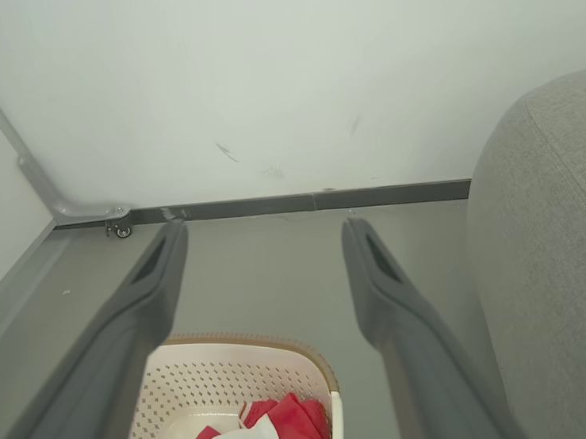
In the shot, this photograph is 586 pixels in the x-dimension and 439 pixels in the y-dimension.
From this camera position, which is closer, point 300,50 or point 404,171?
point 300,50

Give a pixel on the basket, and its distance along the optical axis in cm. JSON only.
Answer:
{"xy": [204, 387], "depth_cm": 56.5}

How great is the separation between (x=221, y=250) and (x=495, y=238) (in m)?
0.58

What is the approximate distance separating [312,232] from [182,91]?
1.276 feet

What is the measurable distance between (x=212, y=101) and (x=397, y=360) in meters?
0.76

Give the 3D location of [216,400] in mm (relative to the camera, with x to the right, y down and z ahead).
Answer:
(-116, 280, 579)

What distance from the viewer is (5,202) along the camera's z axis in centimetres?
82.2

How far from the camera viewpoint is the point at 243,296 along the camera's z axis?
756mm

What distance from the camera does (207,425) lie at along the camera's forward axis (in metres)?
0.52

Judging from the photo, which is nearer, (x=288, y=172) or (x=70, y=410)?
(x=70, y=410)

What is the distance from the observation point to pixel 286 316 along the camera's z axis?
70.3cm

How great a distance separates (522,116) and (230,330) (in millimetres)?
534

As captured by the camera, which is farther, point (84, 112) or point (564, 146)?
point (84, 112)

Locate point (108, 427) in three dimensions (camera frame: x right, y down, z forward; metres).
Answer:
(-0.032, 0.036, 0.063)

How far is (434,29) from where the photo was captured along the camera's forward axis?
64.8 centimetres

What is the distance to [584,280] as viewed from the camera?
0.28 m

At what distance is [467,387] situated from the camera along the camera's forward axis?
0.07 m

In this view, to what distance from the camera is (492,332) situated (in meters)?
0.42
